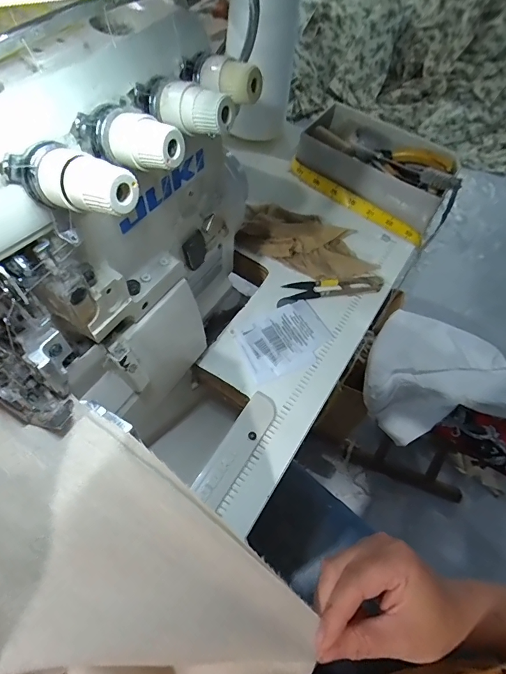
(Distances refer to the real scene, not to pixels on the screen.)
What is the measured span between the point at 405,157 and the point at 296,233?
0.21 metres

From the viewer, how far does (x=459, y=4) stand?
1700 mm

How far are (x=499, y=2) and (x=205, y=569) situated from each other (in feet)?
8.22

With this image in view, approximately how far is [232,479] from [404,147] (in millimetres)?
454

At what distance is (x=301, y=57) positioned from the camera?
70.72 inches

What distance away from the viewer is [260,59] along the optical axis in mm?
432

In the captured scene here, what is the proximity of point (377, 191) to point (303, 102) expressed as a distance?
1.81 metres

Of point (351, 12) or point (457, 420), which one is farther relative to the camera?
point (351, 12)

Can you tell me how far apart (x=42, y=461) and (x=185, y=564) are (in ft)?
0.31

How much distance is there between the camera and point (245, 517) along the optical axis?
28.3cm

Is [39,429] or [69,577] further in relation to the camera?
[39,429]

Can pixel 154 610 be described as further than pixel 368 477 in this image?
No

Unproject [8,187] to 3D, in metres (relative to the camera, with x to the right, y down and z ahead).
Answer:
(-0.095, -0.058, 0.154)

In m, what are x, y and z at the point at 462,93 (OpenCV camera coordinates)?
(1.018, -1.182, 1.934)

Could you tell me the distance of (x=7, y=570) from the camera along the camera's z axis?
0.18 meters

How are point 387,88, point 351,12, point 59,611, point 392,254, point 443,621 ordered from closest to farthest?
point 59,611 → point 443,621 → point 392,254 → point 351,12 → point 387,88

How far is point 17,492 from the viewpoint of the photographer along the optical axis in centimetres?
19.1

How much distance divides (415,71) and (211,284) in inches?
84.81

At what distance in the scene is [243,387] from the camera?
340mm

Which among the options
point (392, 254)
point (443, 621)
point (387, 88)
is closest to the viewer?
point (443, 621)

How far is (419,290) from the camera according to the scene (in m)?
1.49

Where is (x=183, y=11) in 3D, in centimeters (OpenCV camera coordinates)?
(-3.5, -16.4, 20.0)

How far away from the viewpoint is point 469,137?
6.326 ft
